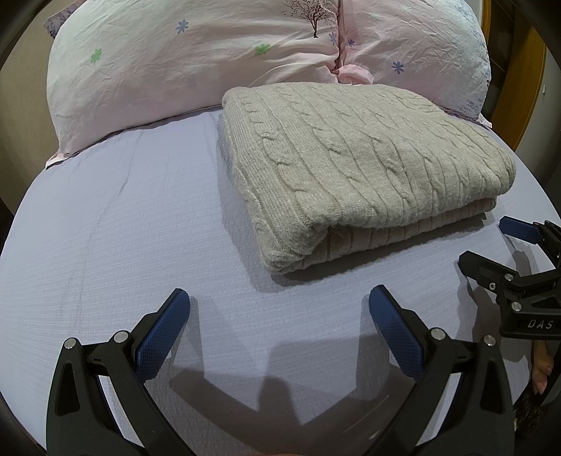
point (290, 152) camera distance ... 109 millimetres
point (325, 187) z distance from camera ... 98 millimetres
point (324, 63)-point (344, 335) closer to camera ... point (344, 335)
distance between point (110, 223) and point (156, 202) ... 46 millimetres
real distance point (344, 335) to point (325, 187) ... 75 millimetres
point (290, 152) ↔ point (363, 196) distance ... 44 millimetres
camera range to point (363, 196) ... 98 millimetres
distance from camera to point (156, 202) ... 153 millimetres
